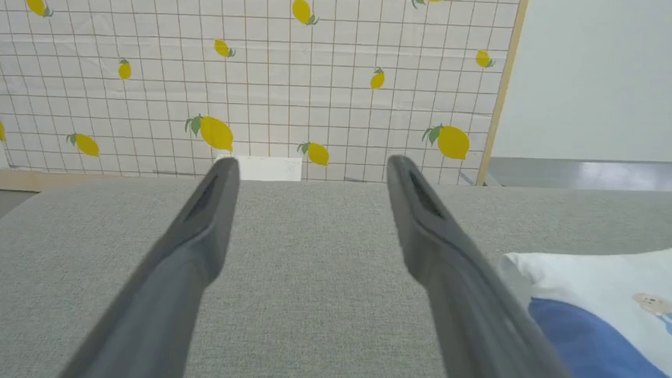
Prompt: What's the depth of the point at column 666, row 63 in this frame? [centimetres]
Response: 112.0cm

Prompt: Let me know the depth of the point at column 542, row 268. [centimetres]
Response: 28.9cm

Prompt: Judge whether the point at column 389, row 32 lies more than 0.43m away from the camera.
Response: yes

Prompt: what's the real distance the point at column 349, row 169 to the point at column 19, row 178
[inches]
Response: 37.0in

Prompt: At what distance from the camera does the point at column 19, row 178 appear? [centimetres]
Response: 100.0cm

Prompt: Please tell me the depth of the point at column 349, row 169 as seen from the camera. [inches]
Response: 40.5in

